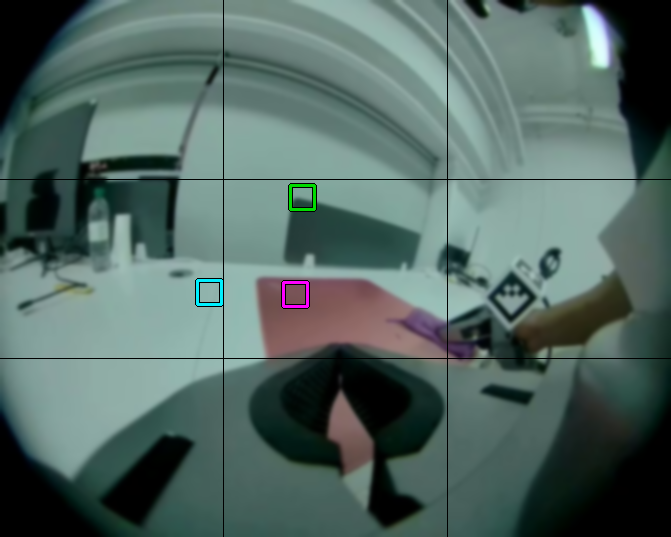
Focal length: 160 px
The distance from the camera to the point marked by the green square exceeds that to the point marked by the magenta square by 409 mm.
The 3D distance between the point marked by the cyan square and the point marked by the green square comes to 653 mm.
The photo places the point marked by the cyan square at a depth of 284 mm.
